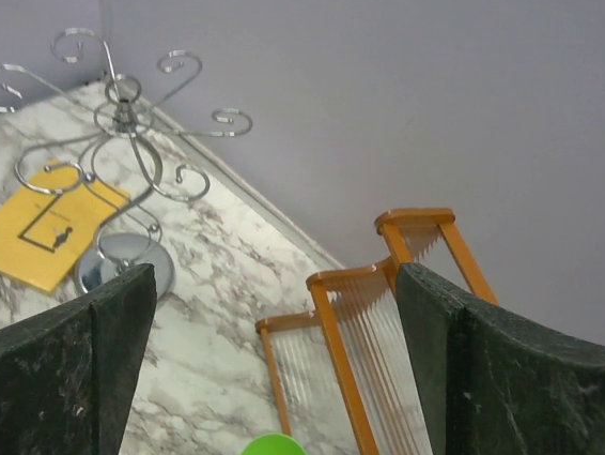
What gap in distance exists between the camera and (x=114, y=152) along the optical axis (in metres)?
0.79

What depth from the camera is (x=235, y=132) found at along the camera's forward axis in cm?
79.7

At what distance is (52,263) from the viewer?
618mm

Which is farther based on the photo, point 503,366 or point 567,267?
point 567,267

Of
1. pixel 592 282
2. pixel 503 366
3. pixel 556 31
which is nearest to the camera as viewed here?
pixel 503 366

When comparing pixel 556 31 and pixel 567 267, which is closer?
pixel 556 31

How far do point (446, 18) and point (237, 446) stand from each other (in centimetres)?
60.4

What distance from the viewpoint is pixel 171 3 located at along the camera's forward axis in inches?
28.40

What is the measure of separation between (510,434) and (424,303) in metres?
0.05

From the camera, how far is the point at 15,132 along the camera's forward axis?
2.456 feet

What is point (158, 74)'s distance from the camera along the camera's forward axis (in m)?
0.84

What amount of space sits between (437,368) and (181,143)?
2.731 ft

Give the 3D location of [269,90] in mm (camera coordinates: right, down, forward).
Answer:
(-55, -230, 701)

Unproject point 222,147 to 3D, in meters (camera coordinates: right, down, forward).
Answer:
(-0.161, -0.162, 0.847)

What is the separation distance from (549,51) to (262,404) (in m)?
0.57

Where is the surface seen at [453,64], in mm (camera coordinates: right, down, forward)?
(186, -200, 512)

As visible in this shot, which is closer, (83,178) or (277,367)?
(277,367)

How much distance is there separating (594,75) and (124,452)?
69.4 cm

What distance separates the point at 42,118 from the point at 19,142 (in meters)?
0.07

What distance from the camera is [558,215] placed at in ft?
1.75

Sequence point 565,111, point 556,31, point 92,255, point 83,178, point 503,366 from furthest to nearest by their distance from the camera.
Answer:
1. point 83,178
2. point 92,255
3. point 565,111
4. point 556,31
5. point 503,366

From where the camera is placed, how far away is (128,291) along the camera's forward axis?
121 mm

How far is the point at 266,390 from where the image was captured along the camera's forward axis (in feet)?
2.05
